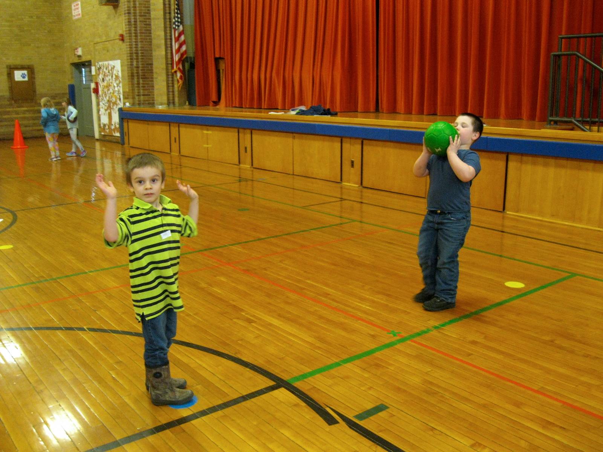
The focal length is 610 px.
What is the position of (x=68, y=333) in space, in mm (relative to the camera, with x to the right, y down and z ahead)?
(-1437, 661, 3736)

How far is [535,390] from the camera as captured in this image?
9.79 ft

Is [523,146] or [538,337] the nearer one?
[538,337]

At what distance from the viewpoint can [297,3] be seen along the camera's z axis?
11.6 metres

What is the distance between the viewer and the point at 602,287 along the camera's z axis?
175 inches

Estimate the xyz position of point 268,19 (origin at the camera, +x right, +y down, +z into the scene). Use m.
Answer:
(-0.67, -4.21, 12.37)

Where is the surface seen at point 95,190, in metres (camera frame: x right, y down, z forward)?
(-2.95, -0.52, 8.70)

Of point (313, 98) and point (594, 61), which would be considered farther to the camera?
point (313, 98)

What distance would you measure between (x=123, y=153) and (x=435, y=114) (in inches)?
279

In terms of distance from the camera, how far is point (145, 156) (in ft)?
8.79

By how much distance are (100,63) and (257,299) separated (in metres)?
14.0

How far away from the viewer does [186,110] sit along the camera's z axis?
12242 mm

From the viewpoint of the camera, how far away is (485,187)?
6.97 meters

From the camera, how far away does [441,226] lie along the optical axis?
392cm

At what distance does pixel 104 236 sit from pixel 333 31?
9171 millimetres

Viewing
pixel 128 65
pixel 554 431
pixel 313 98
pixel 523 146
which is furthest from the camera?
pixel 128 65

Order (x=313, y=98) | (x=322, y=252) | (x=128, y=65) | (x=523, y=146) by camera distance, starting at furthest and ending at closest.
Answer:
(x=128, y=65), (x=313, y=98), (x=523, y=146), (x=322, y=252)

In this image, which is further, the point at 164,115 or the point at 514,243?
the point at 164,115

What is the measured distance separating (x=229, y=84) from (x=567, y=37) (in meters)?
8.63

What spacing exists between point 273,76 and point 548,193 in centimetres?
732

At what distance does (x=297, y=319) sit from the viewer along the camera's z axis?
393cm

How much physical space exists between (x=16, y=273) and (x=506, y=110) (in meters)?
6.56

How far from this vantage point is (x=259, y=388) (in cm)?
304
